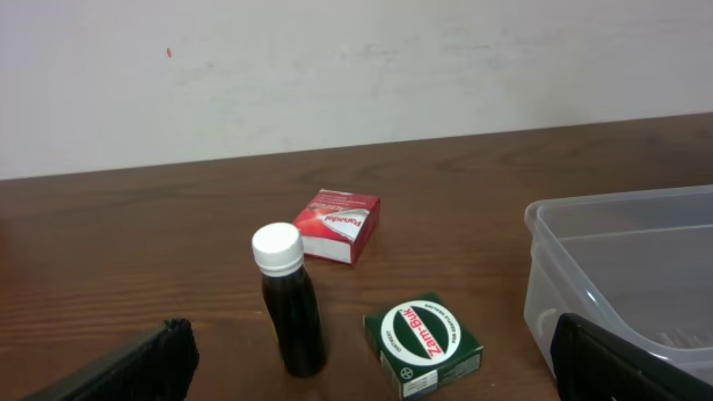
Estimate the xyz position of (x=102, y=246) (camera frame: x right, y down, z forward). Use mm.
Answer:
(-288, 52, 431)

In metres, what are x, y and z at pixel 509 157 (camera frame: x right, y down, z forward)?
(0.223, -0.063, 0.542)

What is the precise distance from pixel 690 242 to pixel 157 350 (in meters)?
0.348

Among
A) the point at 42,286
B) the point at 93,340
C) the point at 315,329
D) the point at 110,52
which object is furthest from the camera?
the point at 110,52

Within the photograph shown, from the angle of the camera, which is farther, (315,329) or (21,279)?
(21,279)

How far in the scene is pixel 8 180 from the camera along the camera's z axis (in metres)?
0.613

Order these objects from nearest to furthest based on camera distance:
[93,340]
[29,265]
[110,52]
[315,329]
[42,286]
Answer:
[315,329], [93,340], [42,286], [29,265], [110,52]

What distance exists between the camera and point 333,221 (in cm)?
37.4

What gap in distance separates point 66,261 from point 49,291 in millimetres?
49

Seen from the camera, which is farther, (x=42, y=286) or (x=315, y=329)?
(x=42, y=286)

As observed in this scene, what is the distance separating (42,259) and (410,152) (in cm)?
48.3

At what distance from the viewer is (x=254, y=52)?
0.534 metres

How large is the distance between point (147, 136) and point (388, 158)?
1.232 feet

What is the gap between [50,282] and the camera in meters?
0.384

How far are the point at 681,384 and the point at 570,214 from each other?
212 mm

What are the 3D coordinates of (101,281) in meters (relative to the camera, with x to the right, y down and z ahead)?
(-0.255, 0.081, 0.379)

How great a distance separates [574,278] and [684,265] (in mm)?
156

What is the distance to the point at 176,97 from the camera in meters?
0.561

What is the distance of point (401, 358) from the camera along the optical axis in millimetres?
246

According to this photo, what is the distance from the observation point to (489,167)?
51.9cm

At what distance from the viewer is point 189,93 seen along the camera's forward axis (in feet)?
1.834

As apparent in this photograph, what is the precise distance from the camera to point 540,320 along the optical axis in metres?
0.263
